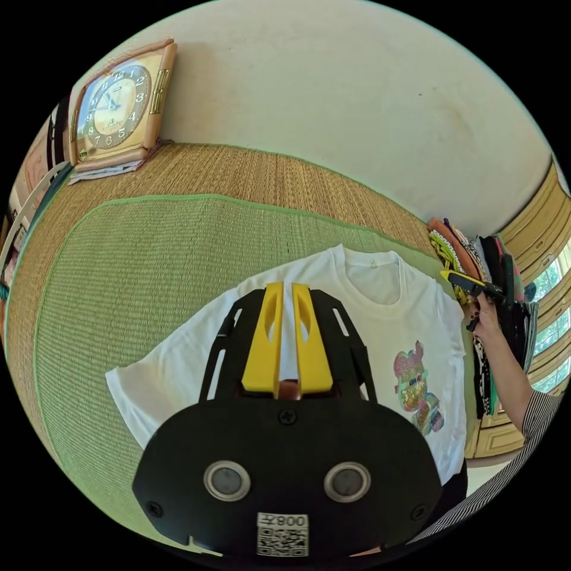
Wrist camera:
Tell me how far into the scene the surface at 269,204 sits, measured from the camera.
Roughly 13.6 in from the viewpoint.

Camera-to-surface at 156,283 range?
The surface at 156,283 sits about 8.1 in away.

Next: the surface at 235,435 or the surface at 162,377, which is closer to the camera?
The surface at 235,435, by the look of it.

depth from camera for the surface at 338,420
That's 1.8 in.

How far are the surface at 162,377 and the surface at 338,420 from each other?
The distance is about 8.7 in.

Give the depth of the surface at 425,378 relative to the camera.
It's roughly 11.3 in from the lens.

Depth estimate for the surface at 281,273, please.
Somewhere near 10.7 in.

